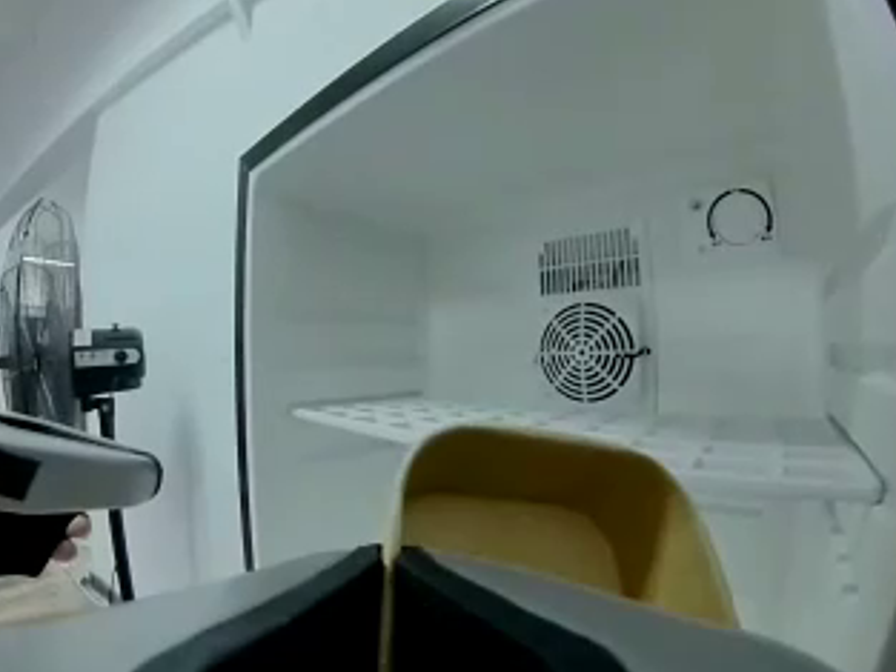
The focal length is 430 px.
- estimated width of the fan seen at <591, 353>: 8.2 centimeters
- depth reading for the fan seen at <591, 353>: 32.8 centimeters
